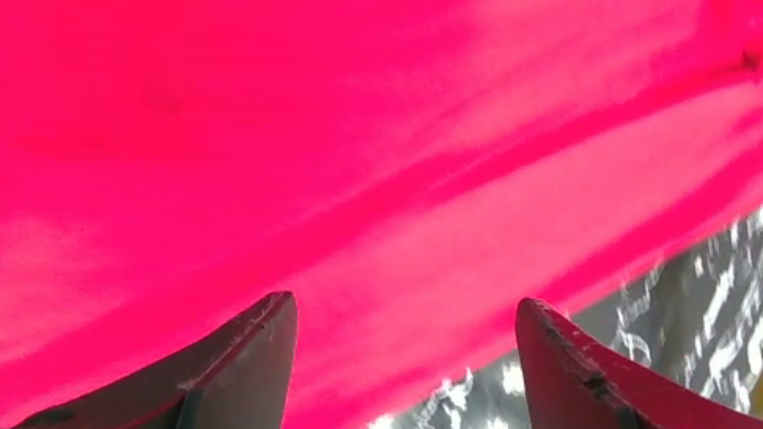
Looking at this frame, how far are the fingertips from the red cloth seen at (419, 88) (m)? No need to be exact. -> approximately 0.09 m
